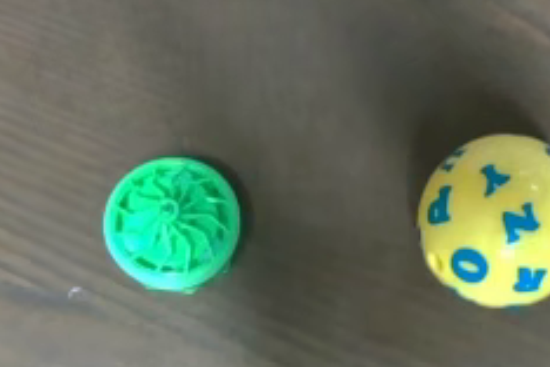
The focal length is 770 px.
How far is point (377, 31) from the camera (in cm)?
34.4
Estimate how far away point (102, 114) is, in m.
0.325
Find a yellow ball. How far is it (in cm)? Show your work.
Pixel: (506, 201)
Edges: (505, 135), (505, 304)
Size in the image = 304 - 135 = 169 px
True size ≈ 6.1 cm
Distance from the camera = focal length × true size / size in the image = 770 × 6.1 / 169 = 27.8 cm
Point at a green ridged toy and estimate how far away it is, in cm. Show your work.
Pixel: (172, 219)
Edges: (104, 225), (240, 225)
Size in the image = 240 - 104 = 136 px
True size ≈ 5.2 cm
Distance from the camera = focal length × true size / size in the image = 770 × 5.2 / 136 = 29.4 cm
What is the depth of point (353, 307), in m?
0.316
